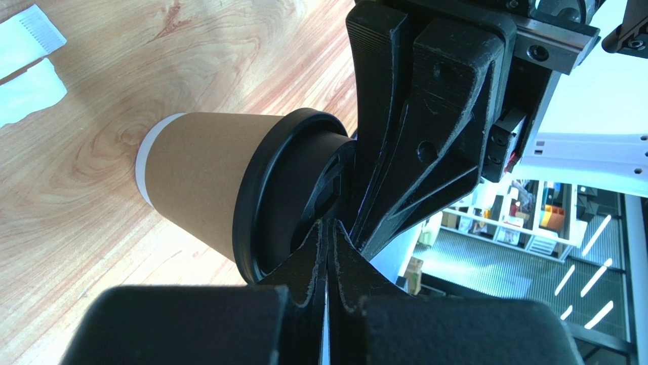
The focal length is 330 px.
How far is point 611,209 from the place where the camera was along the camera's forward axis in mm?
4140

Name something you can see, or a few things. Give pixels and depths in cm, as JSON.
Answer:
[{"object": "tan paper cup", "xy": [194, 171], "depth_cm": 14.5}, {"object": "black lid", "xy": [277, 197], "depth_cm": 12.8}]

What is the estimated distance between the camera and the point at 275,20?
24.3cm

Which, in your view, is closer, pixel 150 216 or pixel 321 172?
pixel 321 172

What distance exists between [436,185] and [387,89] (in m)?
0.054

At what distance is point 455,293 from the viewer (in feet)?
13.506

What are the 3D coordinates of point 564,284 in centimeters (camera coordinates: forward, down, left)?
(399.5, 120.8, -290.0)

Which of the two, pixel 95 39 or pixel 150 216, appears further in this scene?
pixel 150 216

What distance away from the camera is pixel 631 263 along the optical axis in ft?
12.336

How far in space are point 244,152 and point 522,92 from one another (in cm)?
11.2

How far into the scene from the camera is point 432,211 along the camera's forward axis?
0.560ft

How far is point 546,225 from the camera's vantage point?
4125 mm

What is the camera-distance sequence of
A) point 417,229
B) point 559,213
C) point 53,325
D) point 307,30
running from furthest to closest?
point 559,213 > point 417,229 > point 307,30 > point 53,325

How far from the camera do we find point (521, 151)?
15.1 centimetres

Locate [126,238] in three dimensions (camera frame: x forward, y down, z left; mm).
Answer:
(178, 28, 110)

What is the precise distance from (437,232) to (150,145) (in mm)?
4459

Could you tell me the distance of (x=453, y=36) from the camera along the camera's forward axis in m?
0.096

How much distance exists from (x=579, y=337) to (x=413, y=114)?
4686 millimetres
